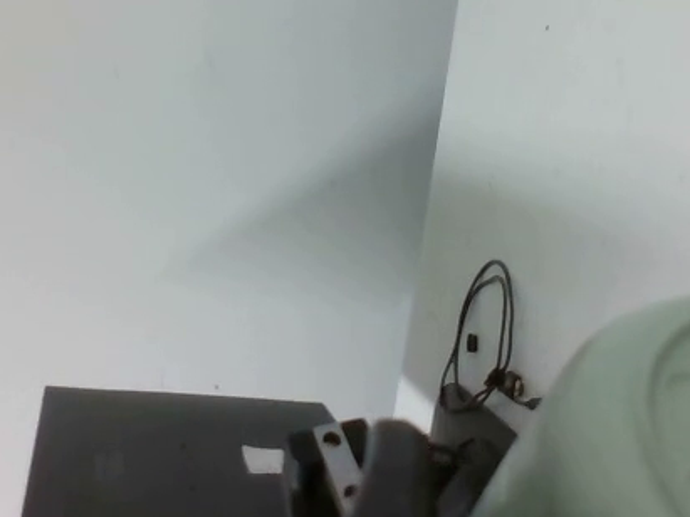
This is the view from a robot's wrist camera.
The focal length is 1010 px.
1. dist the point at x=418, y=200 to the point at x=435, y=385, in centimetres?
27.8 cm
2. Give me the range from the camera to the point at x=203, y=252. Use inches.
46.7 in
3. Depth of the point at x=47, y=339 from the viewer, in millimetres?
1167 mm
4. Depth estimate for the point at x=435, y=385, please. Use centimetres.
104.5 cm
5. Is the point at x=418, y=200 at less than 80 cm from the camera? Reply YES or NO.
NO
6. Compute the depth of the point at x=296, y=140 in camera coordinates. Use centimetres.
118.1 cm
